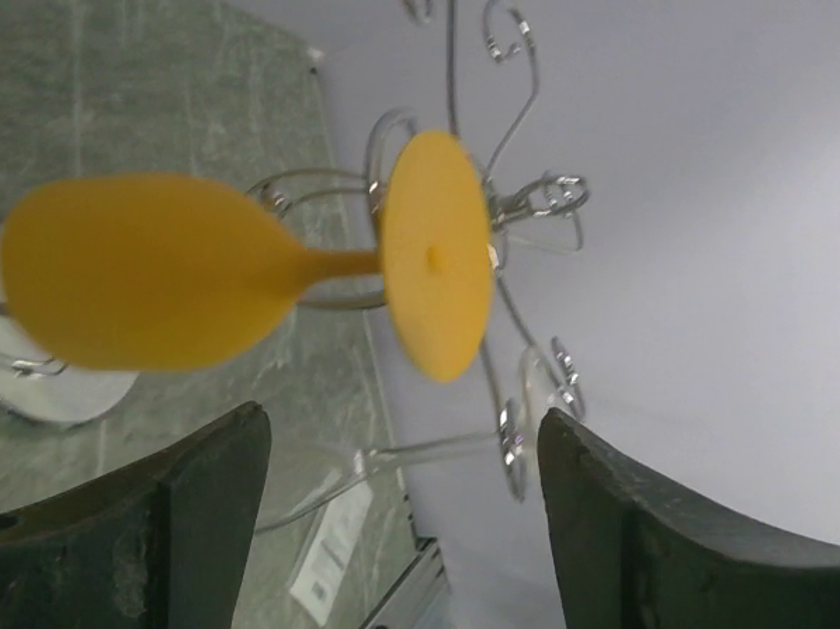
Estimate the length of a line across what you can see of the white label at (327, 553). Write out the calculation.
Physical size ≈ 14.3 cm
Endpoints: (306, 610), (353, 488)
Size in the image = √((353 − 306)² + (610 − 488)²) = 131 px
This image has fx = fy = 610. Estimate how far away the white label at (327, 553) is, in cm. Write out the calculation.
Depth = focal length × physical size ÷ size in the image = 610 × 14.3 ÷ 131 = 66.6 cm
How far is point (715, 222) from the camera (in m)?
0.68
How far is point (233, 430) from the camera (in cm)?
12.2
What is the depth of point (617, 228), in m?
0.72
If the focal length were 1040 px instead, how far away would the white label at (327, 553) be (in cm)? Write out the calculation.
Depth = focal length × physical size ÷ size in the image = 1040 × 14.3 ÷ 131 = 113.5 cm
